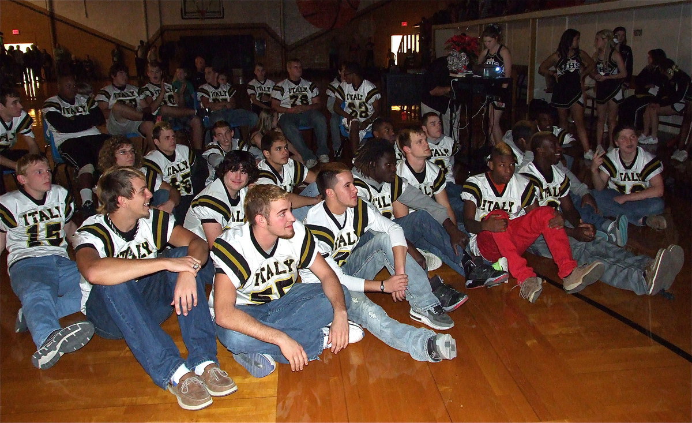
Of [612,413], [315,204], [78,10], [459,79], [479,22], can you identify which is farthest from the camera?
[78,10]

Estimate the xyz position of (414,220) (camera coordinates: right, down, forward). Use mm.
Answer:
(390, 49, 3195)

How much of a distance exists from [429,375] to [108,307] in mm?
1355

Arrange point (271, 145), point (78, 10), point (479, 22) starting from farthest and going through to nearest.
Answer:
point (78, 10), point (479, 22), point (271, 145)

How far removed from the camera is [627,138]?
391cm

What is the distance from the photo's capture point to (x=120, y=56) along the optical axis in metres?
16.0

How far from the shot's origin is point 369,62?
1647 cm

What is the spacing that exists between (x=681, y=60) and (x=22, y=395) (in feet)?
24.4

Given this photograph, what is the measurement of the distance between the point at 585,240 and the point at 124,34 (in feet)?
52.3

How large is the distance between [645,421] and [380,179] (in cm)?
175

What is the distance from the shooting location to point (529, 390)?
223 cm

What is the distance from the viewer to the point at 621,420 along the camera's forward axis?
2045 millimetres

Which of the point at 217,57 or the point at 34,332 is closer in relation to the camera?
the point at 34,332

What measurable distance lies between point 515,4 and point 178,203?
8559 millimetres

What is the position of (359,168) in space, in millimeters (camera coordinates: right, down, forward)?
(79, -251, 3252)

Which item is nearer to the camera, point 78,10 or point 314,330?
point 314,330

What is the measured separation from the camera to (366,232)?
292 centimetres

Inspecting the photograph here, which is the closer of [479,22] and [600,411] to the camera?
[600,411]

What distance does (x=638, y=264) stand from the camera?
307 centimetres

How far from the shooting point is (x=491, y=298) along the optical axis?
3072 mm

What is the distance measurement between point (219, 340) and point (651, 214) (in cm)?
310

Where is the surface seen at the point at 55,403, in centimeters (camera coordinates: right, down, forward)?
(-118, 78, 228)

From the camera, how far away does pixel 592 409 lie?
6.91 ft
